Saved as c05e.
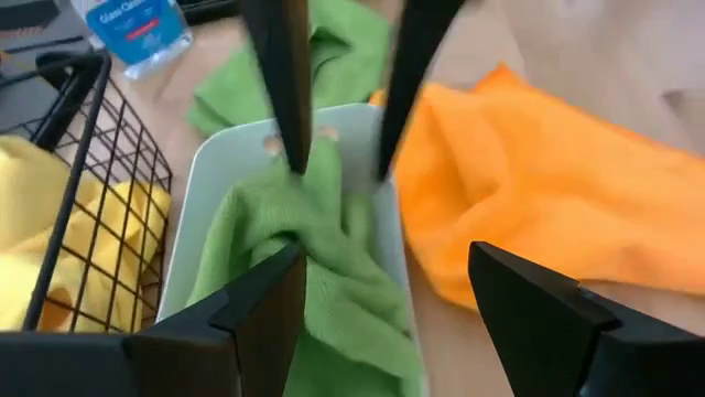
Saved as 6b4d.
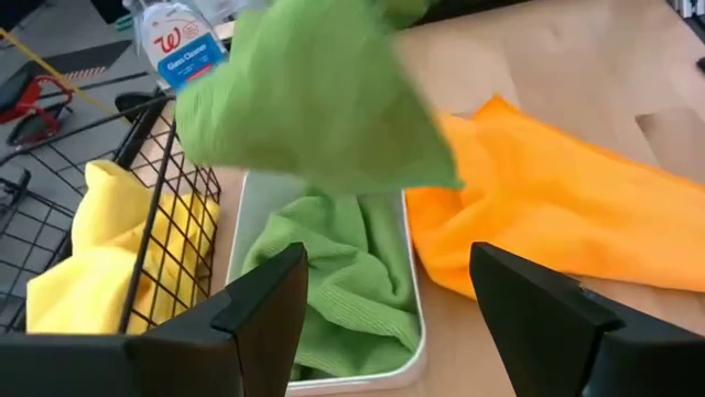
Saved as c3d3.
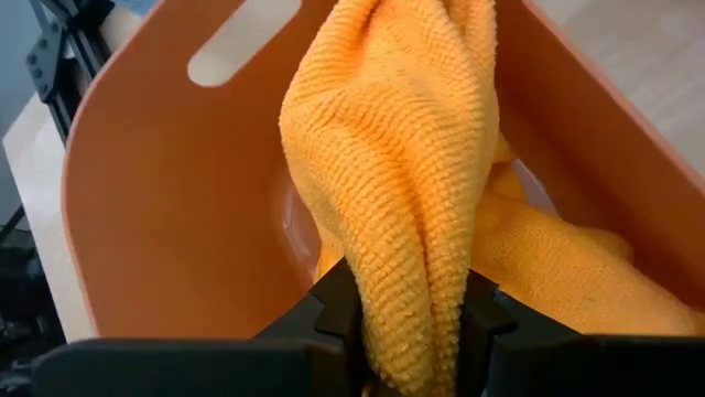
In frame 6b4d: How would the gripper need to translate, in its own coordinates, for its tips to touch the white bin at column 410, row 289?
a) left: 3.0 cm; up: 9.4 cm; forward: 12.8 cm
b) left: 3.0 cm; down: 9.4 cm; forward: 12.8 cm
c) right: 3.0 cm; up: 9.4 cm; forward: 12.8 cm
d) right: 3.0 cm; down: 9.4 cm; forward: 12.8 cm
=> d
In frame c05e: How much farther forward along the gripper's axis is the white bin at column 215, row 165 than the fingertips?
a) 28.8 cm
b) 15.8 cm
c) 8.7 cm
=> b
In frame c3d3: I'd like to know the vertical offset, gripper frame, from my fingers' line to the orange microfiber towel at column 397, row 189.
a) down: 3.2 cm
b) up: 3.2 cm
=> b
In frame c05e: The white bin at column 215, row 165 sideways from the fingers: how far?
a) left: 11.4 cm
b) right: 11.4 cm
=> a
